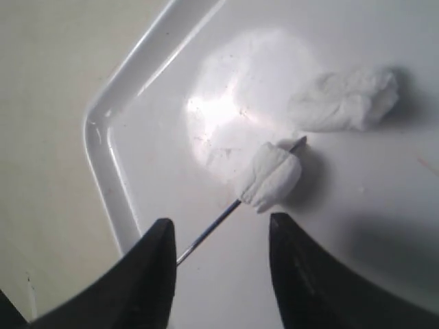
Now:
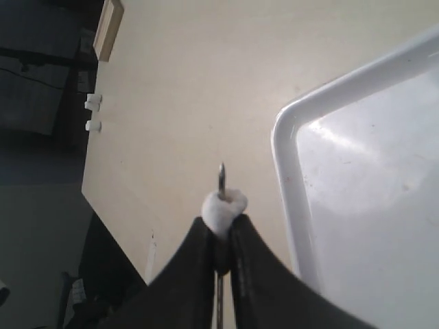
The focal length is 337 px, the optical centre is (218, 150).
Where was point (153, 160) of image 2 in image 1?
[9, 195]
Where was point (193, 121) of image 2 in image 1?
[29, 142]
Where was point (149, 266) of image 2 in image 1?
[34, 310]
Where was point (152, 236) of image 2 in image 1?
[28, 280]
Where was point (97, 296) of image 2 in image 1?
out of view
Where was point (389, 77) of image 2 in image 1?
[160, 54]
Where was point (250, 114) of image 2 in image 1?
[69, 122]
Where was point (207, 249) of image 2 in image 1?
on the gripper
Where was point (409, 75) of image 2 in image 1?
[175, 48]
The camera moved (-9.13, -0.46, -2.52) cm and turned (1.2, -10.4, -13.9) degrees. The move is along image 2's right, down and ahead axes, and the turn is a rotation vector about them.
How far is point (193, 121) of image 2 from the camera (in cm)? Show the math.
Same point in image 1: (29, 142)
Lens distortion: small
Corrected for the turn = (29, 142) rotated by (-1.2, 10.4, 13.9) degrees = (108, 115)
Parallax in x = 108 - 193 = -85 px
Pixels from centre = 108 - 218 = -110 px
Depth = (focal length * move right - pixels from centre * move ahead) / parallax = (337 * (-9.13) - (-110) * (-2.52)) / (-85) = (-3076.81 - 277.2) / (-85) = -3354.01 / (-85) = 39.5 cm
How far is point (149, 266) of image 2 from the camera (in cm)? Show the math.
Same point in image 1: (34, 310)
Lens distortion: small
Corrected for the turn = (34, 310) rotated by (-1.2, 10.4, 13.9) degrees = (75, 266)
Parallax in x = 75 - 149 = -74 px
Pixels from centre = 75 - 218 = -143 px
Depth = (focal length * move right - pixels from centre * move ahead) / parallax = (337 * (-9.13) - (-143) * (-2.52)) / (-74) = (-3076.81 - 360.36) / (-74) = -3437.17 / (-74) = 46.4 cm
